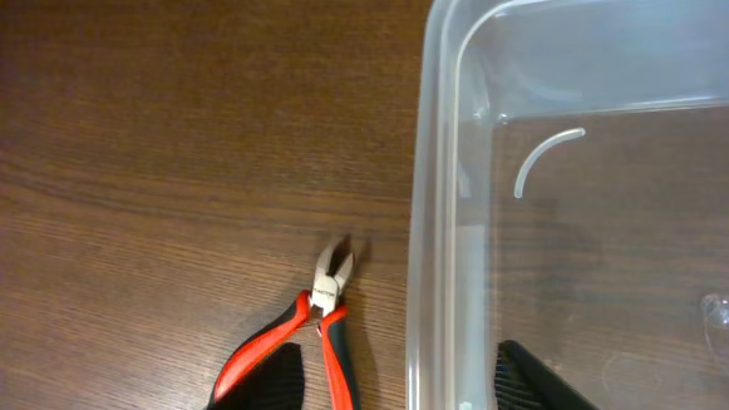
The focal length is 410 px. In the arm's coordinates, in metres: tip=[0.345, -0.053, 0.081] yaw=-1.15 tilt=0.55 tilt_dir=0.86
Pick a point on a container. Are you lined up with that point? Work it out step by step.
Container: at (629, 268)
Where the gripper would land: (451, 301)
Error right in the image: about 0.073 m
Error up in the image: about 0.017 m
Image right, in the arm's axes = (cos(yaw), sin(yaw)) = (cos(-1.15), sin(-1.15)) = (0.408, -0.913)
Image up, in the arm's axes = (-sin(yaw), cos(yaw)) = (0.913, 0.408)
Move = error right * image right + error up * image up = 0.073 * (0.408, -0.913) + 0.017 * (0.913, 0.408) = (0.045, -0.060) m
New position = tip + move = (0.345, -0.053) + (0.045, -0.060) = (0.390, -0.113) m
Length of the move = sqrt(0.045^2 + (-0.060)^2) = 0.075 m
Lined up (within 0.02 m)? 0.075 >= 0.02, so no
